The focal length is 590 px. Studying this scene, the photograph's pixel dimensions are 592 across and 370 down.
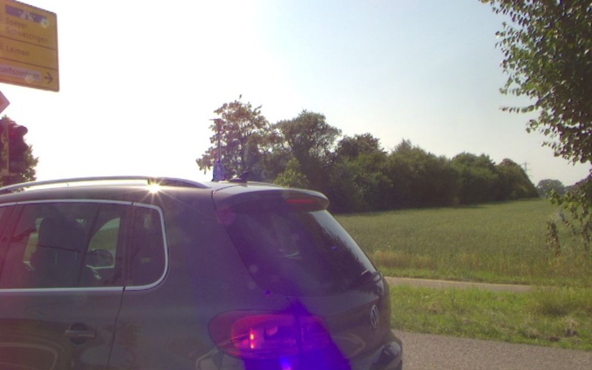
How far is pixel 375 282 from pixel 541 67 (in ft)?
23.2

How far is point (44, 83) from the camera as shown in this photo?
14.7m

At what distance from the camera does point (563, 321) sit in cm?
826

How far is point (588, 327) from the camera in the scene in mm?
7925

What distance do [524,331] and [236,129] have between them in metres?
63.5

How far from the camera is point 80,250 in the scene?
262cm

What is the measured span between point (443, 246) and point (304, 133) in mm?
32852

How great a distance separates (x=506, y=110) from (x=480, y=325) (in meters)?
3.59

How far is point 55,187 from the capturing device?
10.3 feet

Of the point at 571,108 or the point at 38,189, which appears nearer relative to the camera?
the point at 38,189

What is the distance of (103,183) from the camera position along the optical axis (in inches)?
118

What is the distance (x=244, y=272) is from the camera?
2.37 m

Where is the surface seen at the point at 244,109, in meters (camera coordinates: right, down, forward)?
(-6.49, -8.88, 72.35)

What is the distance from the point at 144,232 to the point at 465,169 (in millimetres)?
80210

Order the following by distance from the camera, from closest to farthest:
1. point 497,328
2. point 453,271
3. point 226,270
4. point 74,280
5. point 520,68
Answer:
point 226,270
point 74,280
point 497,328
point 520,68
point 453,271

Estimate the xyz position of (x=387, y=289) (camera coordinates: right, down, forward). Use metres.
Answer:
(0.46, 0.52, 3.10)

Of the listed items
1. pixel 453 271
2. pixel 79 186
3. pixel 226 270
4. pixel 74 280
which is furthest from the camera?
pixel 453 271

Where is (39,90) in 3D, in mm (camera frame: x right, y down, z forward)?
(-6477, -2303, 14369)

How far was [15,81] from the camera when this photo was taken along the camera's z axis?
14009mm

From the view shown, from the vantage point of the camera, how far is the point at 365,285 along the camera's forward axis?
2831 millimetres

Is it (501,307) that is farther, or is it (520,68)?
(520,68)

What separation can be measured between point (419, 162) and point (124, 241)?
64515 mm

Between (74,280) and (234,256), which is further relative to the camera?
(74,280)
